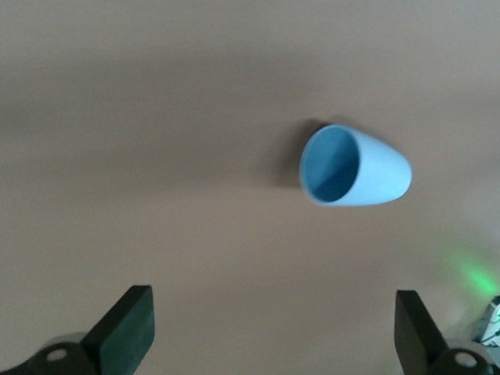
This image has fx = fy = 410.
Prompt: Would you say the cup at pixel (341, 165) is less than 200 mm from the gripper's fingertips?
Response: no

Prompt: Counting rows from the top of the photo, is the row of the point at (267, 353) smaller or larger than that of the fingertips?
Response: larger

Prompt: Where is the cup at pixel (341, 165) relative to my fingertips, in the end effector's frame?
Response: right 52 mm, up 29 mm, forward 272 mm

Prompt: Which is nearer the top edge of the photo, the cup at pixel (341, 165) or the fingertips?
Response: the cup at pixel (341, 165)

